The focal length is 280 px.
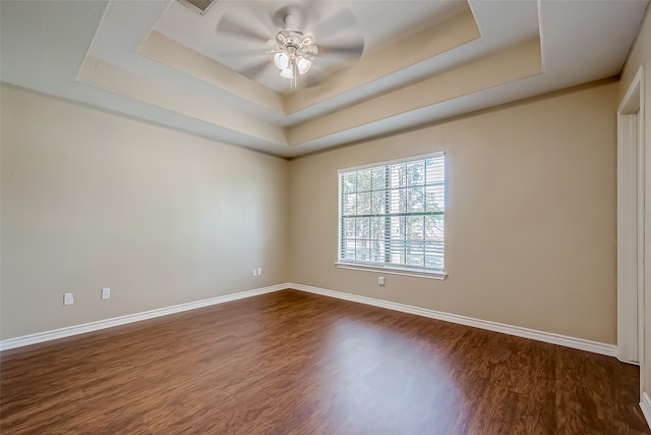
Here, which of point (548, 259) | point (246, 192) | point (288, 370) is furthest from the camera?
point (246, 192)

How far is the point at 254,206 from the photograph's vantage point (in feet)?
16.6

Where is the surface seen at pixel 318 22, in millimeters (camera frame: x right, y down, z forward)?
(-61, -1807, 2621)

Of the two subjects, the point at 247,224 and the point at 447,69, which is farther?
the point at 247,224

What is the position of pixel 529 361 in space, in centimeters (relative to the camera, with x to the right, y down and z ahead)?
(181, 127, 250)

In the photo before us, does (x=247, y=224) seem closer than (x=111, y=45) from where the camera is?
No

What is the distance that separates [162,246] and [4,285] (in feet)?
4.79

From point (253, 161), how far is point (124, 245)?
7.77ft

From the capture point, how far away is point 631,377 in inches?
87.1

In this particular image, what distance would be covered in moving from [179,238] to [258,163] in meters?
1.89

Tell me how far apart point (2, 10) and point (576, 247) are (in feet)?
16.5

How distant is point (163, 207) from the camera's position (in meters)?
3.89

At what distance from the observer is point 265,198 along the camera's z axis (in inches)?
207

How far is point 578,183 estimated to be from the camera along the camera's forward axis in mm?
2801

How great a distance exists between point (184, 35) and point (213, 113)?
1088mm

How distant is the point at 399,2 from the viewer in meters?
2.38

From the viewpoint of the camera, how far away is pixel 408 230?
13.4 ft

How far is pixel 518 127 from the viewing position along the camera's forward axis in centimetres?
314

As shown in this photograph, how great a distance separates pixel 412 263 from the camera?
13.2 ft

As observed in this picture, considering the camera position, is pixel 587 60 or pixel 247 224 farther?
pixel 247 224

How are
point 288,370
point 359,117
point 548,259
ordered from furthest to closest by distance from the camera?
1. point 359,117
2. point 548,259
3. point 288,370

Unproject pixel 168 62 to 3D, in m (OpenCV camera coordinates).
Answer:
(-1.59, -1.57, 2.85)

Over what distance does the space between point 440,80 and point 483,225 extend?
173 cm
